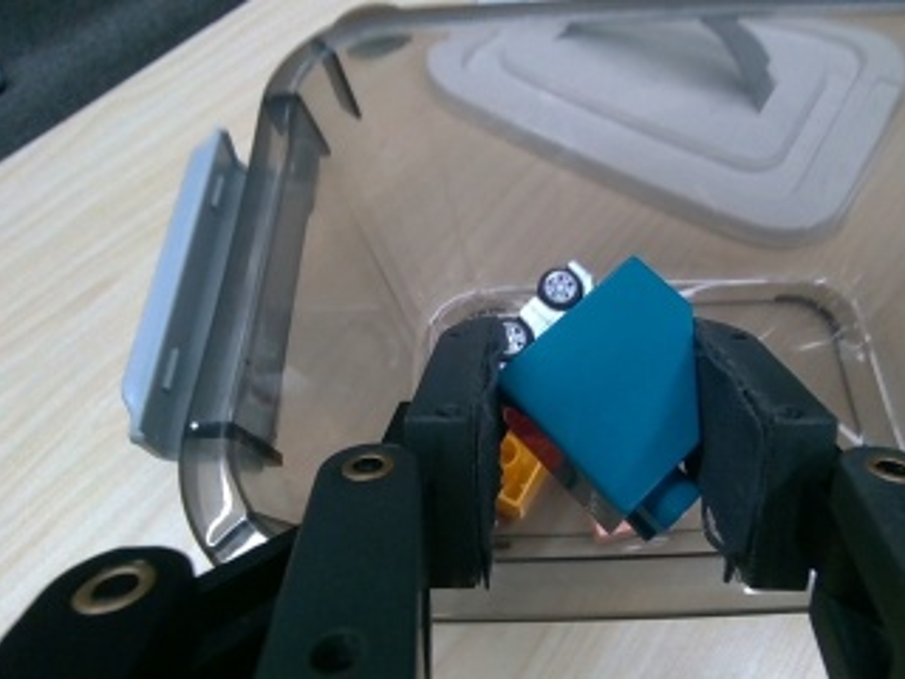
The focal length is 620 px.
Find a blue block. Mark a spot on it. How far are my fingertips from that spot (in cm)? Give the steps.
Where the fingertips would meet: at (592, 380), depth ≈ 11.4 cm
Blue block: at (606, 389), depth ≈ 10.4 cm
Forward = object depth − fingertip depth = 10.4 − 11.4 = -1.0 cm
Right of the fingertips ≈ 0.2 cm
Down from the fingertips ≈ 0.1 cm
Total distance = √(forward² + right² + down²) = √((-1.0)² + 0.2² + 0.1²) = 1.0 cm
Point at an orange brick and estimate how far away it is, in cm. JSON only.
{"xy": [516, 479], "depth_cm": 22.7}
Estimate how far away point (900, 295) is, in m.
0.261
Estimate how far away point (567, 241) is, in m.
0.286
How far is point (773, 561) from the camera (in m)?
0.078
